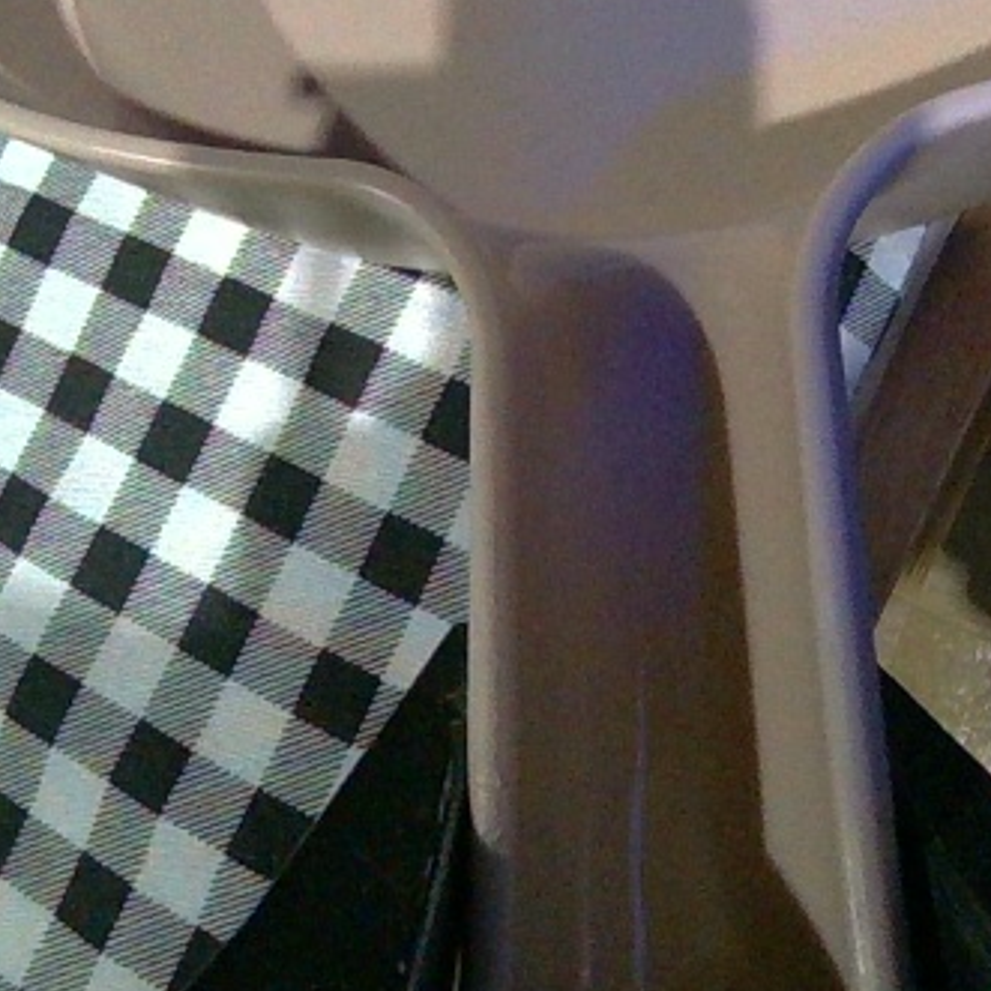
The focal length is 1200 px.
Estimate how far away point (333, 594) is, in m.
0.18
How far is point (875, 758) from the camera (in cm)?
7.8
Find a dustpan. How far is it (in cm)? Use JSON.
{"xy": [582, 1], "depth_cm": 17.0}
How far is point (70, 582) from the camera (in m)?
0.19
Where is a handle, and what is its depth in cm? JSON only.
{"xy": [681, 824], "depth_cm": 9.1}
